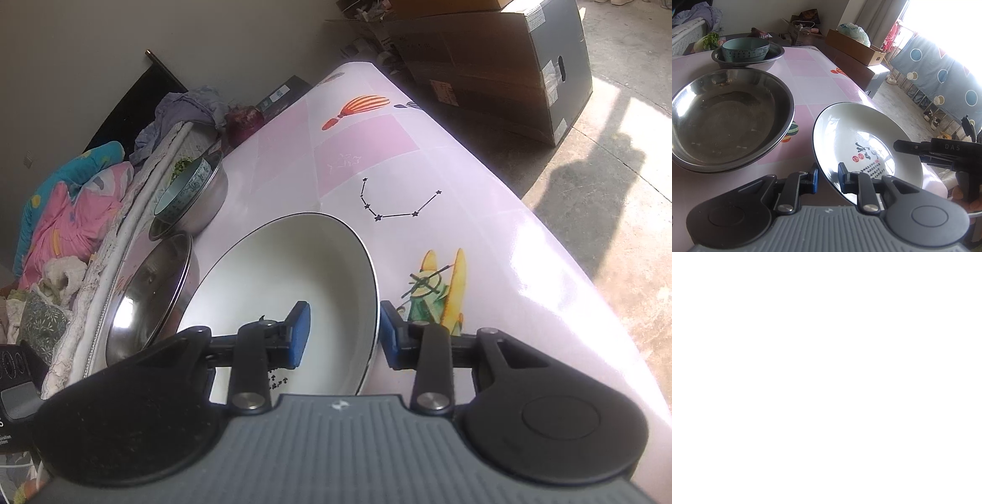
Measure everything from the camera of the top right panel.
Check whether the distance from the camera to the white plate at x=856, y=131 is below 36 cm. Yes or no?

yes

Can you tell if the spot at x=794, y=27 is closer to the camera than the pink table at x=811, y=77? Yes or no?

no

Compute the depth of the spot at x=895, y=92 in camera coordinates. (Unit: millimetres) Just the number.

1903

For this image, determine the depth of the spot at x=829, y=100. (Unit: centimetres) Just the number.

28.1

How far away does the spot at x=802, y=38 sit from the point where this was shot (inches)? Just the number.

51.6

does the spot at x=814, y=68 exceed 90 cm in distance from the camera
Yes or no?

no

